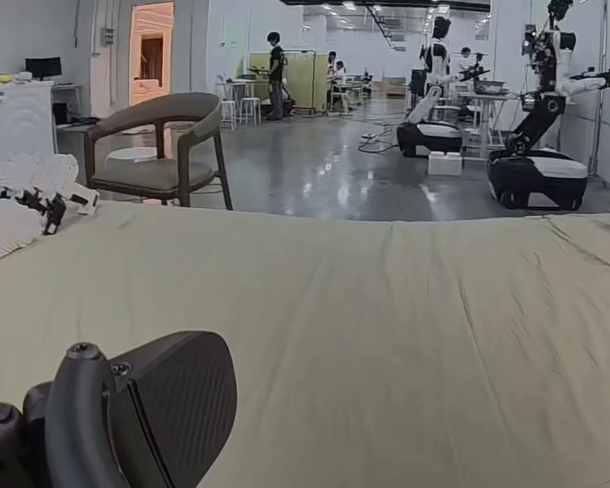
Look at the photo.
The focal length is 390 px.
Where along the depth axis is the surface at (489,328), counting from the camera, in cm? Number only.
54.1
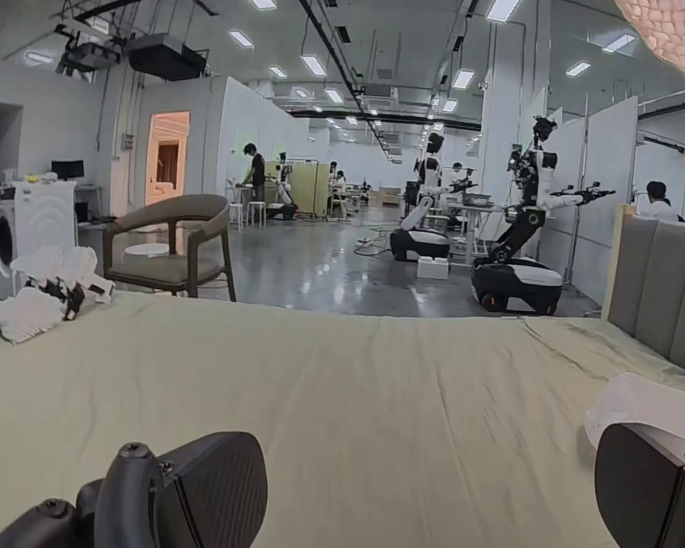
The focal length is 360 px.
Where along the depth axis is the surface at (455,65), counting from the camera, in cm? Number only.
632.5
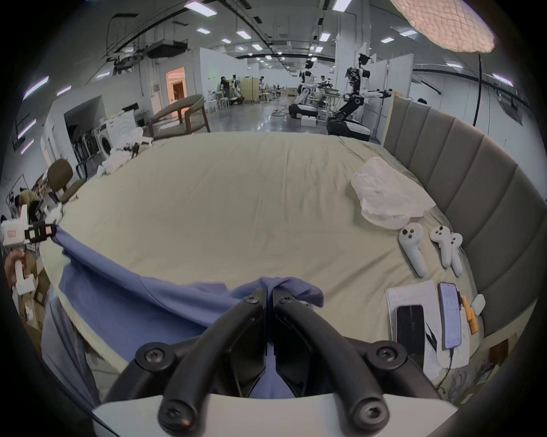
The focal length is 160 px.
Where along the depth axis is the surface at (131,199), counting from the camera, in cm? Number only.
41.9
